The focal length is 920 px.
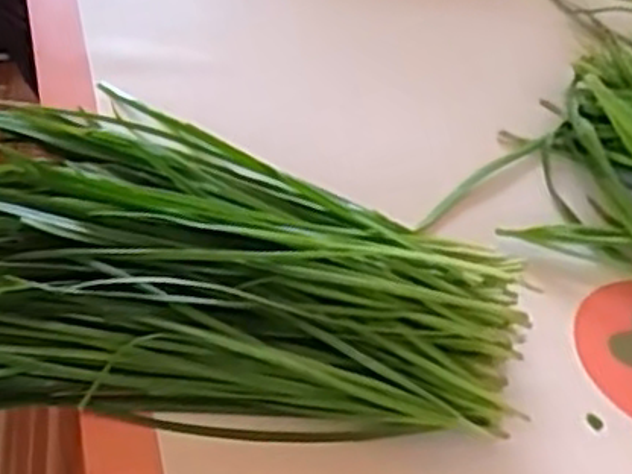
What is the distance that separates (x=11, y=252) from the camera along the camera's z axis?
0.443 metres

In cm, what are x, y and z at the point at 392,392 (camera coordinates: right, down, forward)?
(3.3, 7.2, 44.5)

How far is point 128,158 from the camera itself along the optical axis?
1.625 feet

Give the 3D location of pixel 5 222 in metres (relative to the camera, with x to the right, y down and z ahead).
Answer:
(-0.157, -0.007, 0.447)

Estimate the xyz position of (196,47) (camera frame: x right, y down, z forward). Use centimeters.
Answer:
(-7.7, -12.2, 58.6)

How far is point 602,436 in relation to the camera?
1.576ft

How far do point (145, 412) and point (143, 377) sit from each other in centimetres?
1.7

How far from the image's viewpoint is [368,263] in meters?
0.447

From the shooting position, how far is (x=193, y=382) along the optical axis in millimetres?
428

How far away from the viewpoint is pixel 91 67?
21.90 inches

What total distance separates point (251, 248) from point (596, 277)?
204 mm

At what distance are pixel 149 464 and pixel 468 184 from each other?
0.848ft

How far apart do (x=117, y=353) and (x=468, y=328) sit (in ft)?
0.537

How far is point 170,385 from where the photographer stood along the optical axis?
0.426 m

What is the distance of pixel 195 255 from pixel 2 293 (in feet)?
0.311

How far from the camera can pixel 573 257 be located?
1.780 ft

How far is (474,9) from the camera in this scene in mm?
663
